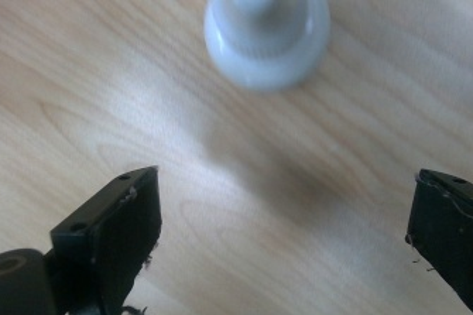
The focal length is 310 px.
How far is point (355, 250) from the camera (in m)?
0.141
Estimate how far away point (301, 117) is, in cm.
12.7
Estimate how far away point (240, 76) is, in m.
0.125
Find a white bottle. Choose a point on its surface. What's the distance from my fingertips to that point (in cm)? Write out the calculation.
Where the fingertips would meet: at (277, 187), depth ≈ 11.2 cm
White bottle: at (266, 34), depth ≈ 12.0 cm
Ahead = object depth - fingertip depth = 12.0 - 11.2 = 0.8 cm
Right of the fingertips ≈ -0.4 cm
Down from the fingertips ≈ -5.9 cm
Straight-line distance = √(ahead² + right² + down²) = √(0.8² + (-0.4)² + (-5.9)²) = 6.0 cm
